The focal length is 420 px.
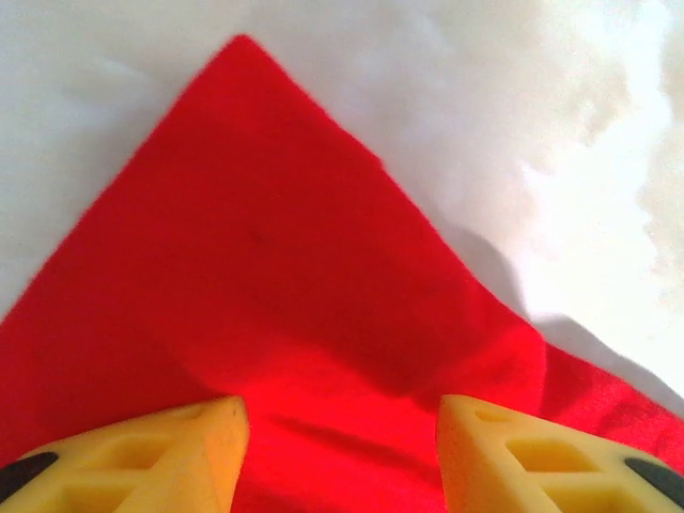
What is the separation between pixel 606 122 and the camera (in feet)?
0.378

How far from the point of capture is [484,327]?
11.1 cm

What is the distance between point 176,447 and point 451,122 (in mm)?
85

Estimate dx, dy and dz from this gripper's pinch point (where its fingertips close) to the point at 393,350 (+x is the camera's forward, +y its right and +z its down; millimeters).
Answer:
(8, 13, -12)

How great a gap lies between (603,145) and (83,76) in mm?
126

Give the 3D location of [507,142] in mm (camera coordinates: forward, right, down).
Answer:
(103, 43, -29)

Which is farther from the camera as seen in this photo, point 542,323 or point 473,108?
point 542,323

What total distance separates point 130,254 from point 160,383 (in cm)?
2.7

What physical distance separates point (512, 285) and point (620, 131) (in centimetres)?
5.4

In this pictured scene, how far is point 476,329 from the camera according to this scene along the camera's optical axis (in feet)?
0.361

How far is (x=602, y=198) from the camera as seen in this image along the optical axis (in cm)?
12.3

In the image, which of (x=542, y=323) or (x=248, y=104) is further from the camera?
(x=542, y=323)

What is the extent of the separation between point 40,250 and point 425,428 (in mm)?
97

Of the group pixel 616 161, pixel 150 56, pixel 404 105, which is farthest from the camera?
pixel 616 161

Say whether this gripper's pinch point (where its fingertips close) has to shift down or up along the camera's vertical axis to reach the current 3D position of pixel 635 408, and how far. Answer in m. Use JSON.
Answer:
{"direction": "down", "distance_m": 0.022}

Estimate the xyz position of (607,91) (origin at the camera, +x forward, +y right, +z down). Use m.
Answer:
(0.112, 0.074, -0.046)

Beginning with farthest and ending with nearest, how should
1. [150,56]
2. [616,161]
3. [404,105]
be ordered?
[616,161], [404,105], [150,56]

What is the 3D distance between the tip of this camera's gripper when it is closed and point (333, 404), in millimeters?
8

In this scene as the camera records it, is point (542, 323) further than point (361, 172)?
Yes

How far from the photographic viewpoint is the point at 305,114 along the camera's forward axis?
0.081 meters

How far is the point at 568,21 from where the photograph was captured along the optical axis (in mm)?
101

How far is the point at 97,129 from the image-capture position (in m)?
0.069

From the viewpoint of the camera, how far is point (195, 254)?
81 millimetres

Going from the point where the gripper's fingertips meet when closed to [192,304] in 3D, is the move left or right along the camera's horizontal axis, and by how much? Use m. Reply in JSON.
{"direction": "left", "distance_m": 0.029}

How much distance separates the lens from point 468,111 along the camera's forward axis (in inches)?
3.80

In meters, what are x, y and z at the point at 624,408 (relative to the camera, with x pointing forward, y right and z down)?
(0.155, 0.108, 0.055)

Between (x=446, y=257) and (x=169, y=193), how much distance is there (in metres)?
0.064
